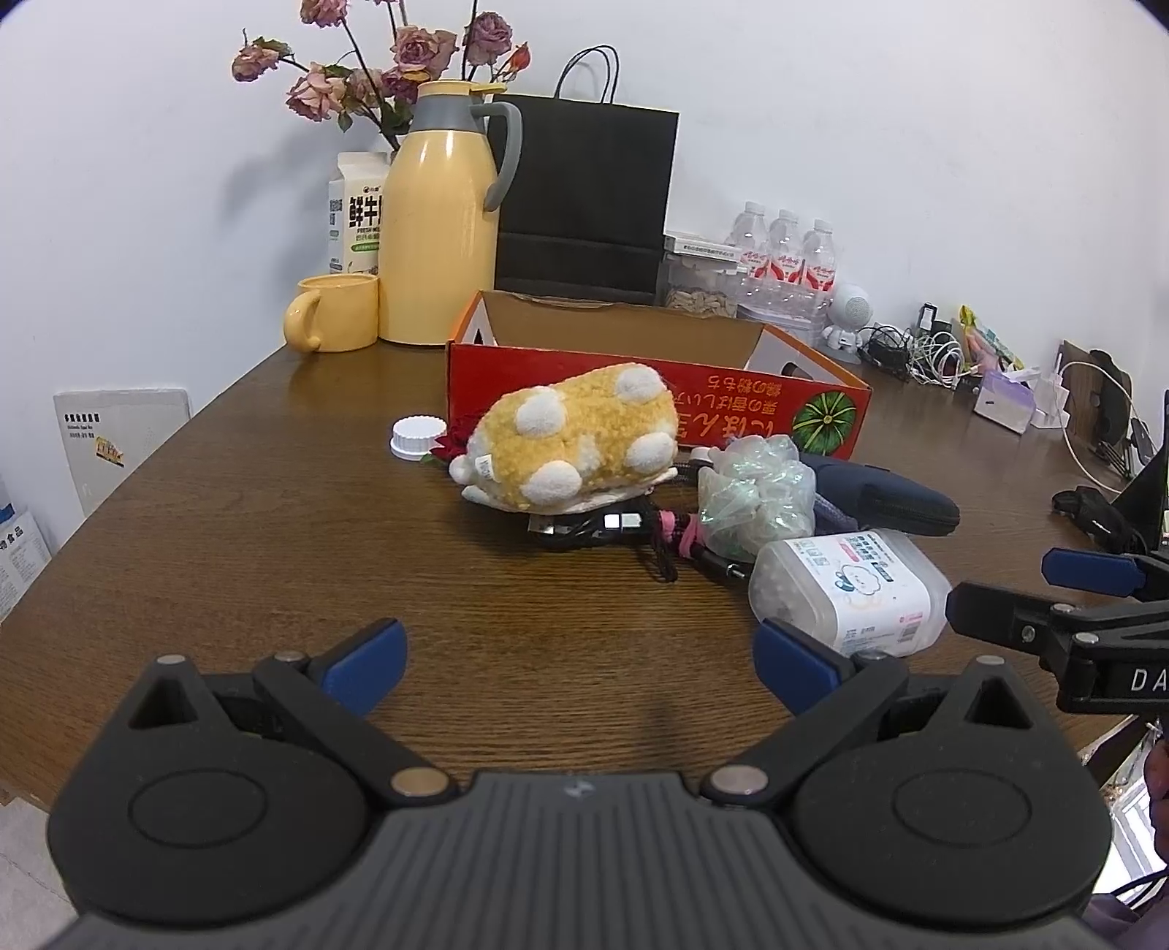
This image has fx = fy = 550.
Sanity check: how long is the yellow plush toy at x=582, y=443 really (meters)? approximately 0.111 m
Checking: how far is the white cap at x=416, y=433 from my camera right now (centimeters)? approximately 35.0 cm
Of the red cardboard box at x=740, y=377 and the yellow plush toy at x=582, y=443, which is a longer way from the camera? the red cardboard box
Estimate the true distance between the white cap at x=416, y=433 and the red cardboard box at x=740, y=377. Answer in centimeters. approximately 22.9 cm
